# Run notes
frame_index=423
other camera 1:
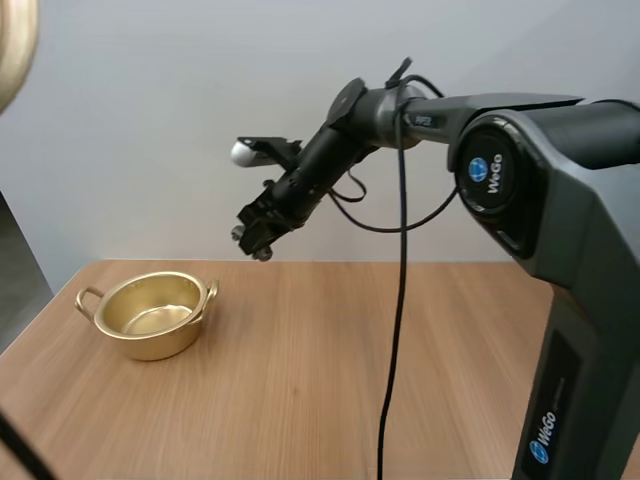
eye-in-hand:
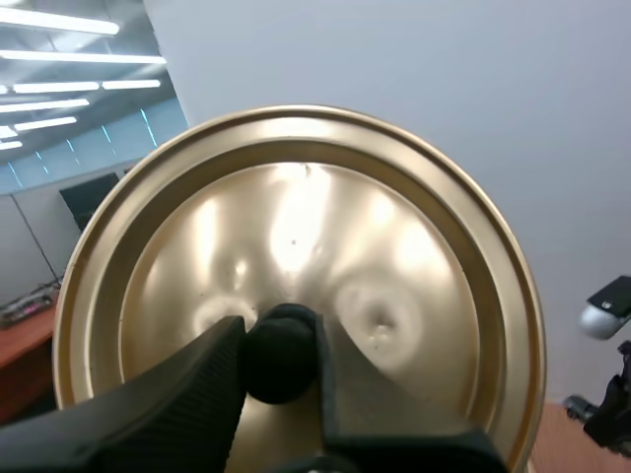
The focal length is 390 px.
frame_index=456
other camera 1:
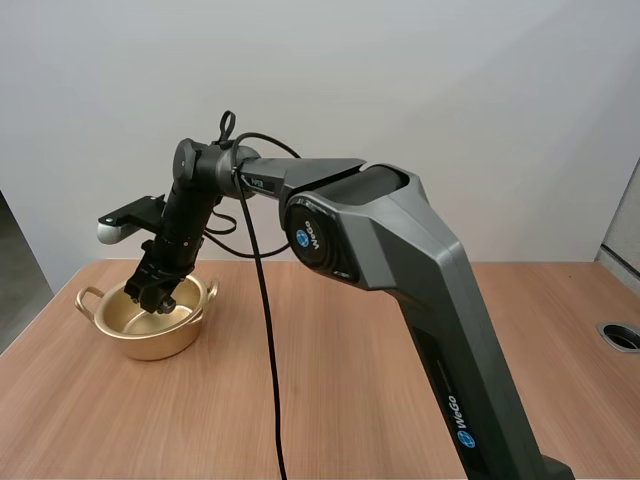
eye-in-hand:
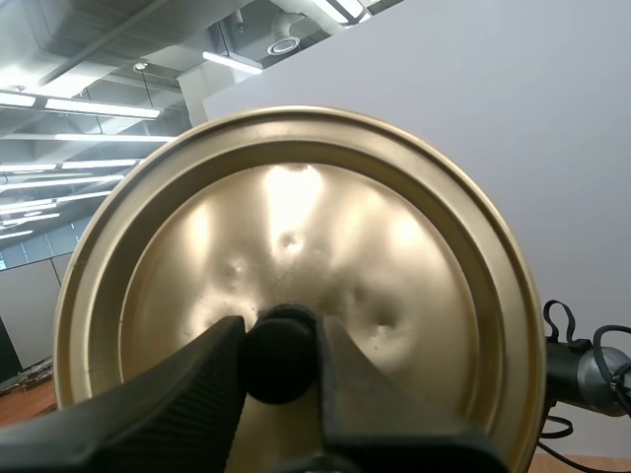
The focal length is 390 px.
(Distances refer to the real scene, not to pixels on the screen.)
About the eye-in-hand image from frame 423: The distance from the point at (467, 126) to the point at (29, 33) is 427.5 cm.
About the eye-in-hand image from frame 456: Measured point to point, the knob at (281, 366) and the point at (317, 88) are 63.8 cm apart.
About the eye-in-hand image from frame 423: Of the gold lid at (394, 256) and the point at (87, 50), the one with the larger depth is the point at (87, 50).
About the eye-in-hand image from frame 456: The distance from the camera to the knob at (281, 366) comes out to 11.6 cm.
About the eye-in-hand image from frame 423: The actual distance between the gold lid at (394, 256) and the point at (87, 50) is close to 434.4 cm.
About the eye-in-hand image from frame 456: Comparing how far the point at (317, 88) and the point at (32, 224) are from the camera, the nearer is the point at (317, 88).
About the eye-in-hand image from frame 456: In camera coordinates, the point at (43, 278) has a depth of 231.5 cm.
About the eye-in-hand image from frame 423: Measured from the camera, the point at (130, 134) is 367.5 cm away.
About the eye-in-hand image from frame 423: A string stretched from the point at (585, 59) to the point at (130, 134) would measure 395.8 cm.
